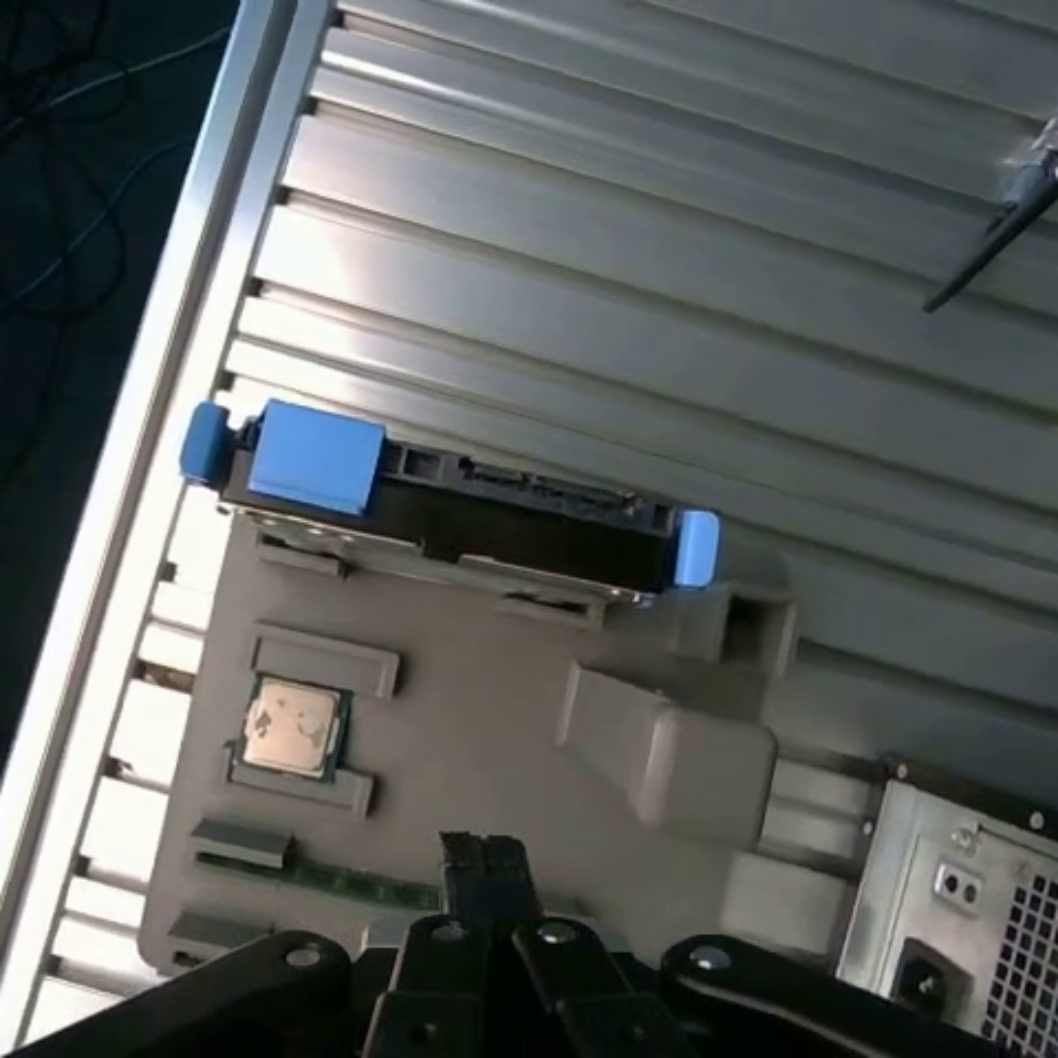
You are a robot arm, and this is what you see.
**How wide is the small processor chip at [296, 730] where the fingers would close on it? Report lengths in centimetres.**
3.7cm wide.

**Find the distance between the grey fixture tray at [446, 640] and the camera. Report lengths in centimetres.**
33.6cm.

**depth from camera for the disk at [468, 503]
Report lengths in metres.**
I'd say 0.192m.

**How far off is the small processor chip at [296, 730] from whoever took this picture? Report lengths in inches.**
Its depth is about 12.8in.

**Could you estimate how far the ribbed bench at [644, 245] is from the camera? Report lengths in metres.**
The ribbed bench at [644, 245] sits about 0.353m away.

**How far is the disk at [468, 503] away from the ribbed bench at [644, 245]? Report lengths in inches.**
Approximately 8.4in.

